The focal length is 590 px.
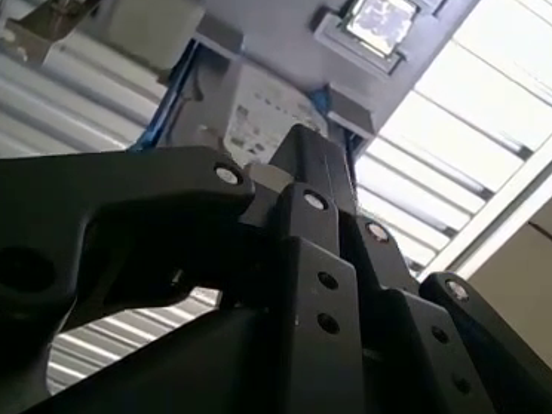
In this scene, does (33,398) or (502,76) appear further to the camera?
(502,76)

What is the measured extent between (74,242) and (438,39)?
12.28 inches

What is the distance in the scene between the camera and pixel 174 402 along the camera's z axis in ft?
0.23

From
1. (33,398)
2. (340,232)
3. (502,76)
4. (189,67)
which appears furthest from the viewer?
(502,76)

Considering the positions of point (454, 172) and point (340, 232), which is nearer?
point (340, 232)

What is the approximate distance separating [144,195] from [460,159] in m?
0.34

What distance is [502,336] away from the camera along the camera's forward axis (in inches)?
4.17

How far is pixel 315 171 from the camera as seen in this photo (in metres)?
0.14

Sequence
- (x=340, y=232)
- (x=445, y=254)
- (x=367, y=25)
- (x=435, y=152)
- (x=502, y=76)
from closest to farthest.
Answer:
1. (x=340, y=232)
2. (x=367, y=25)
3. (x=502, y=76)
4. (x=435, y=152)
5. (x=445, y=254)

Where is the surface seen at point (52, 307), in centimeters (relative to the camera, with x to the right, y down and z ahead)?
(-2.6, 1.2, 6.9)

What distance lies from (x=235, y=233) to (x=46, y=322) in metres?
0.05

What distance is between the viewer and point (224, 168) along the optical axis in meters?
0.12

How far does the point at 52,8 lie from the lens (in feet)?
0.85

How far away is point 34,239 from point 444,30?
12.44 inches

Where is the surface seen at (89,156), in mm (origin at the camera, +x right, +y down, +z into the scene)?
(-30, -8, 96)

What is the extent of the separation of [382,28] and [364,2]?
19 millimetres

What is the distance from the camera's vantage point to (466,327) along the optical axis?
10.7 cm

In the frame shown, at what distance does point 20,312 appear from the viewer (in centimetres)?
6.6

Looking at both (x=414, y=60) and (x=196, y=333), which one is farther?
(x=414, y=60)

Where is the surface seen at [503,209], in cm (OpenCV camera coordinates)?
(16.5, 0.2, 42.0)

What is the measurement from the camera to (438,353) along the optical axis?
0.283ft

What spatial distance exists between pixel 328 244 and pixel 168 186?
30 millimetres

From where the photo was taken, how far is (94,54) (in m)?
0.36
